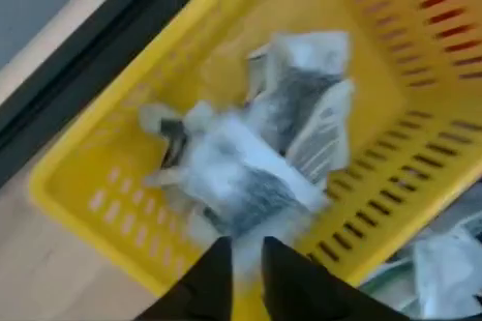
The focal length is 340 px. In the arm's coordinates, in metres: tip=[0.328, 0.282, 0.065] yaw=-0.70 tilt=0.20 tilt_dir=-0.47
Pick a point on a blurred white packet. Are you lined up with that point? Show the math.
Blurred white packet: pixel (236, 186)
Where the gripper would land: (234, 230)
Error right in the image ≈ 0.000 m
Error up in the image ≈ 0.017 m
Image right, in the arm's axes = (cos(yaw), sin(yaw)) = (cos(-0.70), sin(-0.70)) = (0.765, -0.644)
Image up, in the arm's axes = (-sin(yaw), cos(yaw)) = (0.644, 0.765)
Move = error right * image right + error up * image up = 0.000 * (0.765, -0.644) + 0.017 * (0.644, 0.765) = (0.011, 0.013) m
Goal = tip + move = (0.328, 0.282) + (0.011, 0.013) = (0.339, 0.295) m
Distance to move = sqrt(0.011^2 + 0.013^2) = 0.017 m
Lined up (within 0.02 m)? 0.017 < 0.02, so yes
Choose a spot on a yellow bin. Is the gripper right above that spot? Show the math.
Yellow bin: pixel (118, 197)
Where the gripper would land: (234, 230)
Error right in the image ≈ -0.043 m
Error up in the image ≈ 0.009 m
Image right, in the arm's axes = (cos(yaw), sin(yaw)) = (cos(-0.70), sin(-0.70)) = (0.765, -0.644)
Image up, in the arm's axes = (-sin(yaw), cos(yaw)) = (0.644, 0.765)
Move = error right * image right + error up * image up = -0.043 * (0.765, -0.644) + 0.009 * (0.644, 0.765) = (-0.027, 0.035) m
Goal = tip + move = (0.328, 0.282) + (-0.027, 0.035) = (0.301, 0.317) m
Distance to move = sqrt((-0.027)^2 + 0.035^2) = 0.044 m
Lined up (within 0.02 m)? 0.044 >= 0.02, so no
